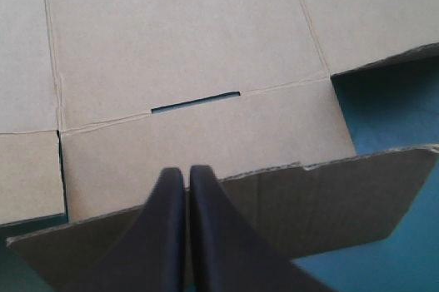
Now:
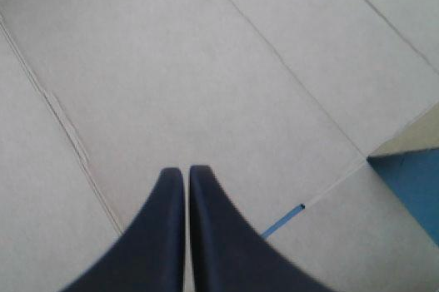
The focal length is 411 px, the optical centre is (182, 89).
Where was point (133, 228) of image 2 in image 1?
on the gripper
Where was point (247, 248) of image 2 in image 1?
on the gripper
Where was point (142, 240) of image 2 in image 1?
on the gripper
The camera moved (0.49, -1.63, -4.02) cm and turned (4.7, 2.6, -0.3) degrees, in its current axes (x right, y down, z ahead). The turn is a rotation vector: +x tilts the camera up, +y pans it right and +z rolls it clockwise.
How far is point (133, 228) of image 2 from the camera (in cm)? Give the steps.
Same point in image 1: it moves with the camera, so can't triangulate
Depth by eye ≈ 8.4 cm
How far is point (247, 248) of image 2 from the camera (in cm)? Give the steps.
Same point in image 1: it moves with the camera, so can't triangulate
Depth by eye ≈ 7.6 cm
